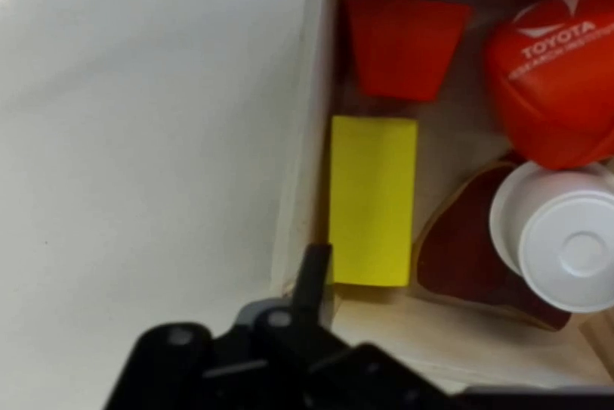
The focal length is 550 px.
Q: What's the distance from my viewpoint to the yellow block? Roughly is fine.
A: Maybe 19 centimetres.
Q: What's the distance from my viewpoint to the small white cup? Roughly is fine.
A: Maybe 16 centimetres.
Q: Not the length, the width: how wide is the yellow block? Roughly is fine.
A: Best guess: 3 centimetres.
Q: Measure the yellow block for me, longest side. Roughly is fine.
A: Around 6 centimetres, longest side.
